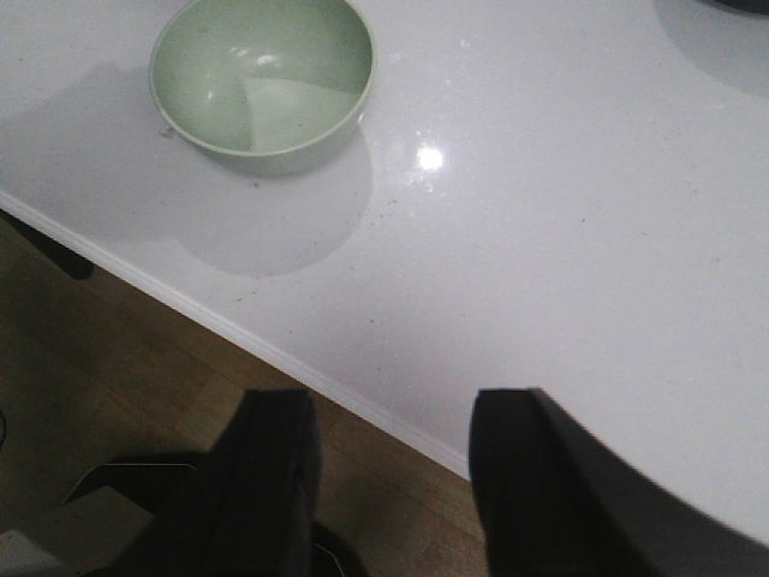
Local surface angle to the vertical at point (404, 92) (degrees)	90°
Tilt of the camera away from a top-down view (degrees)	21°
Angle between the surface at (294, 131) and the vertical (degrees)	88°
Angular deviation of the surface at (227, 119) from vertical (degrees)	58°
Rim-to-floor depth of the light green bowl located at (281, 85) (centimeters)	5.6 cm
